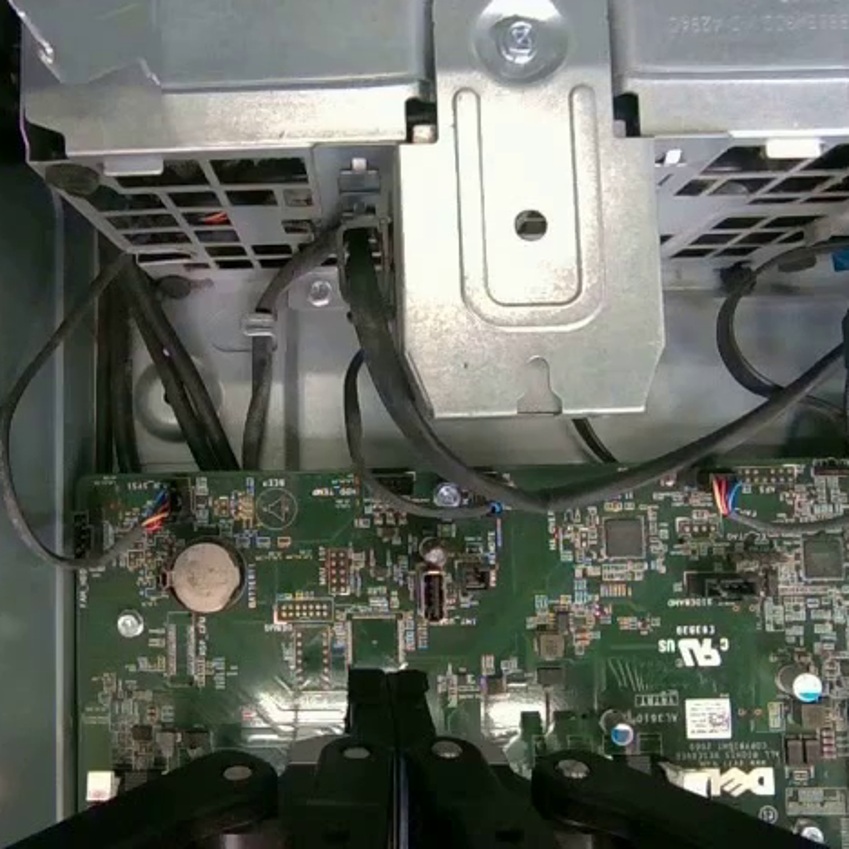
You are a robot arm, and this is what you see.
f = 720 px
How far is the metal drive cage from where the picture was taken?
Approximately 5.3 in
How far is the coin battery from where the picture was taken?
Approximately 8.1 in
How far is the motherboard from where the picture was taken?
Approximately 8.3 in
